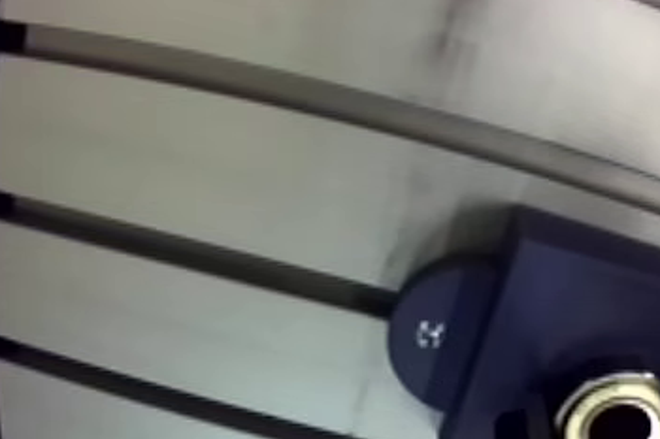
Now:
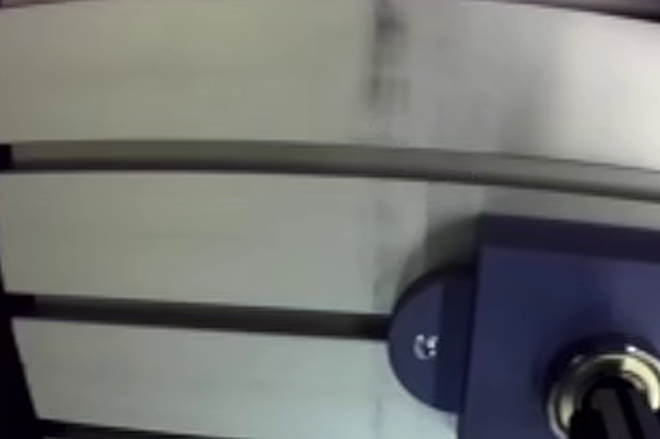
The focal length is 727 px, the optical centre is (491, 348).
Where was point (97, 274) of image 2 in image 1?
[89, 186]
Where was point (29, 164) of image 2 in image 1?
[43, 52]
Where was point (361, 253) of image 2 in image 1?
[381, 219]
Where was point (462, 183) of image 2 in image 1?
[507, 167]
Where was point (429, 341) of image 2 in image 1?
[433, 330]
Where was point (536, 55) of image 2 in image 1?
[614, 49]
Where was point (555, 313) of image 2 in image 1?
[582, 322]
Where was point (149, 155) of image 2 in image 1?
[176, 68]
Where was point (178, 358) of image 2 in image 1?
[156, 296]
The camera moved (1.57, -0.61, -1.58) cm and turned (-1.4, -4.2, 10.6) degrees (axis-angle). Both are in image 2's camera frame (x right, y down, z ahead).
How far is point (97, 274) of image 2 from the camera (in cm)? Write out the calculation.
Same point in image 1: (89, 186)
Lens distortion: too large to triangulate
Estimated depth ≈ 19.5 cm
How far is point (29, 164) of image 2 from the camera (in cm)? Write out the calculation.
Same point in image 1: (43, 52)
Lens distortion: too large to triangulate
Estimated depth ≈ 18.2 cm
